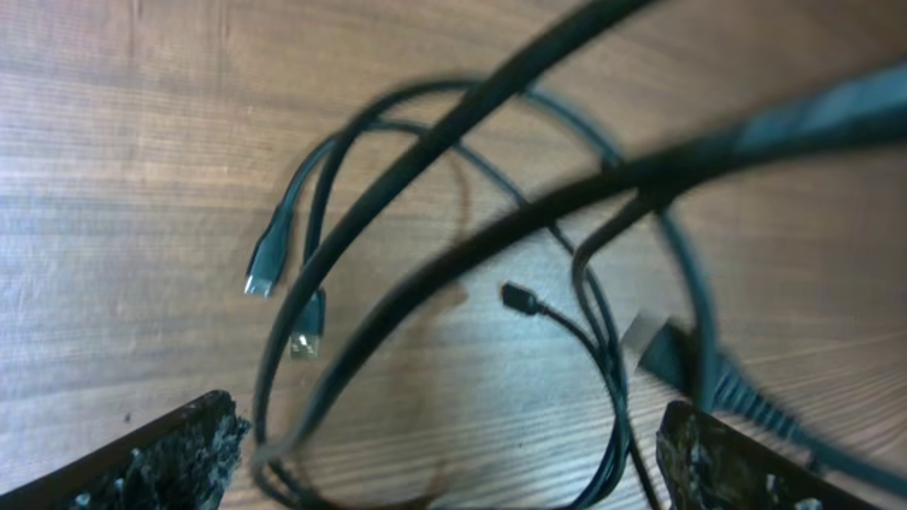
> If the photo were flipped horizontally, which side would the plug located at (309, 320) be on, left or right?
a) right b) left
a
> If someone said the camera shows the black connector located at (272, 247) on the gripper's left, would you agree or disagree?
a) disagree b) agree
b
